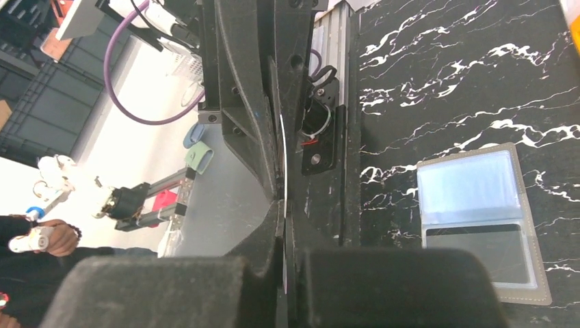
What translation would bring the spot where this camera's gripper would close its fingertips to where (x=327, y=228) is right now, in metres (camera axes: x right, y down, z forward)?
(0.059, 0.074, 0.300)

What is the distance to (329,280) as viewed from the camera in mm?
31

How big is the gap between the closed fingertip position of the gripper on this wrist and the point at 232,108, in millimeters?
74

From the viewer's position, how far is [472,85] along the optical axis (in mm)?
376

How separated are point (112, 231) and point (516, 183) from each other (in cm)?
133.1

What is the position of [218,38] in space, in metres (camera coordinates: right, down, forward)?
(-0.040, -0.072, 0.166)

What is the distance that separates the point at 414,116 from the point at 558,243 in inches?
8.62

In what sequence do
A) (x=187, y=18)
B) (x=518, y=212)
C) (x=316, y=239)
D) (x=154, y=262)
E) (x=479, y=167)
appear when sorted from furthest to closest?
(x=479, y=167) → (x=518, y=212) → (x=187, y=18) → (x=316, y=239) → (x=154, y=262)

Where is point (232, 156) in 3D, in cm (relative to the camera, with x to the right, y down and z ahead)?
(-14.5, -2.6, 74.1)

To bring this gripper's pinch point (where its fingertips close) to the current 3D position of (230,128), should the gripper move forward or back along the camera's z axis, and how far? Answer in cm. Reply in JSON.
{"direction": "forward", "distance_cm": 4.7}

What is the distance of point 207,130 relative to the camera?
0.919 meters

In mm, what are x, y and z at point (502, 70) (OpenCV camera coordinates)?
(258, -117, 357)

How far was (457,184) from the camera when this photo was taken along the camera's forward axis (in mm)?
322

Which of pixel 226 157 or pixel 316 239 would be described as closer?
pixel 316 239

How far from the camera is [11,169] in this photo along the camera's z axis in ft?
5.488

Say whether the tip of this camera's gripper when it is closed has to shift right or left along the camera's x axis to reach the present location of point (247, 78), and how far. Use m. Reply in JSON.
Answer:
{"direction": "left", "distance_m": 0.021}

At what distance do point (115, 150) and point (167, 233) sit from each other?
1.564 m

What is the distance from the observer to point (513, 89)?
13.32 inches

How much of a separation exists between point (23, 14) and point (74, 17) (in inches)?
78.66

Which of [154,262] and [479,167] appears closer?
[154,262]

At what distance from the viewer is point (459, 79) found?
0.391 meters

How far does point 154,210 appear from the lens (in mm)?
907

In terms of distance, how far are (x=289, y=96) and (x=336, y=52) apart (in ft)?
1.640

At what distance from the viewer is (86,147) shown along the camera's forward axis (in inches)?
77.42

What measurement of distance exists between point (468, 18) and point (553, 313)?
38.0 cm

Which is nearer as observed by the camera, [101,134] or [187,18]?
[187,18]

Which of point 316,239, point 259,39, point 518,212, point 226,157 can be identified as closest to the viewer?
point 316,239
